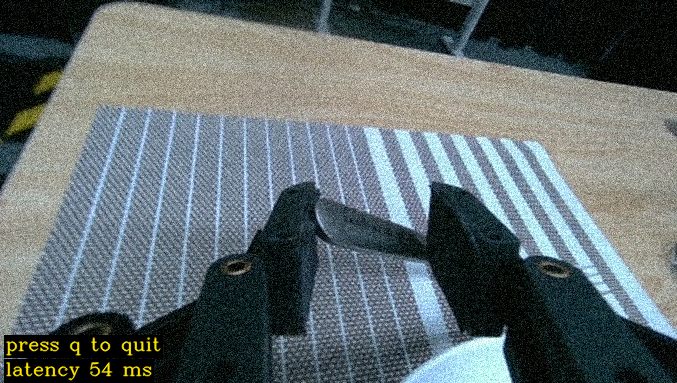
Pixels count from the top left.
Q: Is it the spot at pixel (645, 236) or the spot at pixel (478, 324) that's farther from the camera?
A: The spot at pixel (645, 236)
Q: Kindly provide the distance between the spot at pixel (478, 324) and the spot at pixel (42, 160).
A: ~0.190 m
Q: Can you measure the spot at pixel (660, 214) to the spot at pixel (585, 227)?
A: ~0.087 m
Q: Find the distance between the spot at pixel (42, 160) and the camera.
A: ~0.157 m
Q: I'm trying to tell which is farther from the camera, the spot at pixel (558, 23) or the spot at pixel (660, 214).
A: The spot at pixel (558, 23)
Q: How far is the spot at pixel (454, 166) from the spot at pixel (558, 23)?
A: ~2.393 m
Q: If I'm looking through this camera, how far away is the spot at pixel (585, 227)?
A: ~0.226 m
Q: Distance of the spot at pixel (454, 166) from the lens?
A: ~0.230 m
